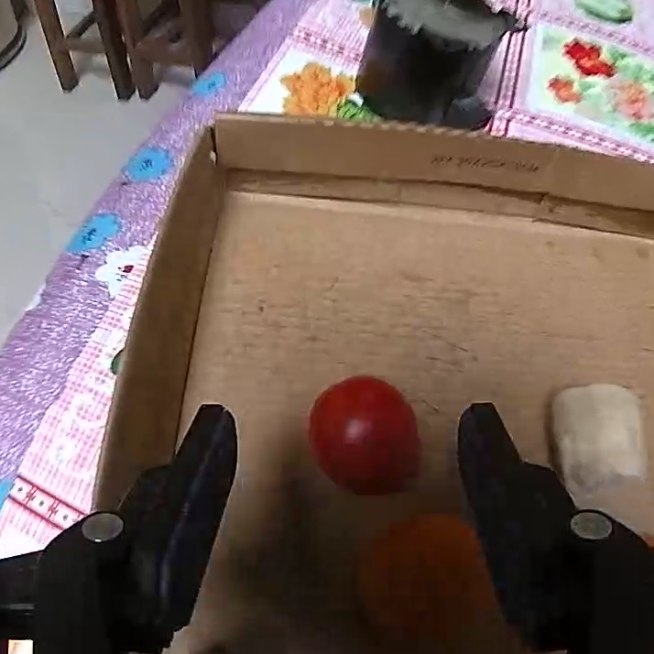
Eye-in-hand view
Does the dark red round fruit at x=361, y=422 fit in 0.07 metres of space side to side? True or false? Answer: True.
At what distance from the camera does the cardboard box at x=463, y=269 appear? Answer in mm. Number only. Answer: 207
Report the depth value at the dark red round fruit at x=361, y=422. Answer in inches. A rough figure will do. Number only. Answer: 6
